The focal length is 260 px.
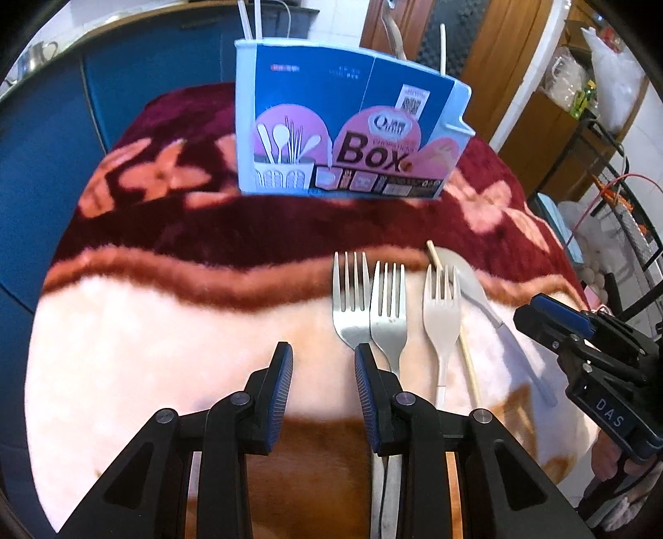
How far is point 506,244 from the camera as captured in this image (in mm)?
204

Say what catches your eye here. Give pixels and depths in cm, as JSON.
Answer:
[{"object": "beige fork", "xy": [441, 311], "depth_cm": 15.0}, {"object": "chopstick", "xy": [468, 361], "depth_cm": 13.9}]

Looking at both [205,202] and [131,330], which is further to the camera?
[205,202]

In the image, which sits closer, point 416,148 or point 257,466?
point 257,466

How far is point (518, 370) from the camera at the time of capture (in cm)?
14.1

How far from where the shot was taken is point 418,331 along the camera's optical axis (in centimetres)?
14.7

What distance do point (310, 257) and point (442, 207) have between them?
13.6 cm

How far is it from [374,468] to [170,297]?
0.15 metres

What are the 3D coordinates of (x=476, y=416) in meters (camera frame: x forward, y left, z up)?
(0.064, -0.049, -0.043)

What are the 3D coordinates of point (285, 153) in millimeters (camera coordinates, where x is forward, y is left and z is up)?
(157, 28, 89)

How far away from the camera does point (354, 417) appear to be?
0.12 m

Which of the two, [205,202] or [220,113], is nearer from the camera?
[205,202]

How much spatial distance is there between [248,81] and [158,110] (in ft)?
0.95

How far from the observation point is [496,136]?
3.407 ft

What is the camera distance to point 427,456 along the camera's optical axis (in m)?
0.05

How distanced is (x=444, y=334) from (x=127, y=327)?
19.1cm

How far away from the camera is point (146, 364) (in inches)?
4.41

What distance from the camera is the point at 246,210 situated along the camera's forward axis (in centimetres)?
17.3
